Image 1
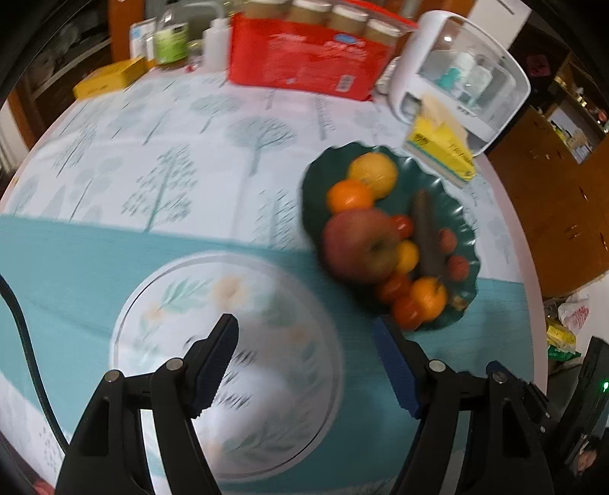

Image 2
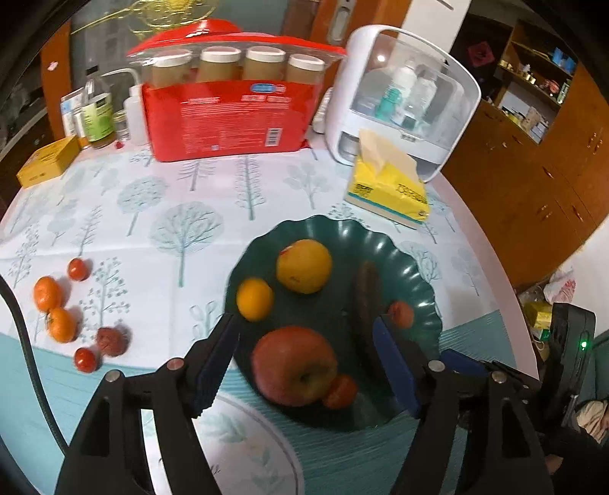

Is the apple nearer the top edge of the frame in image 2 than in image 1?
No.
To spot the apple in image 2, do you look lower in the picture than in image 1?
Yes.
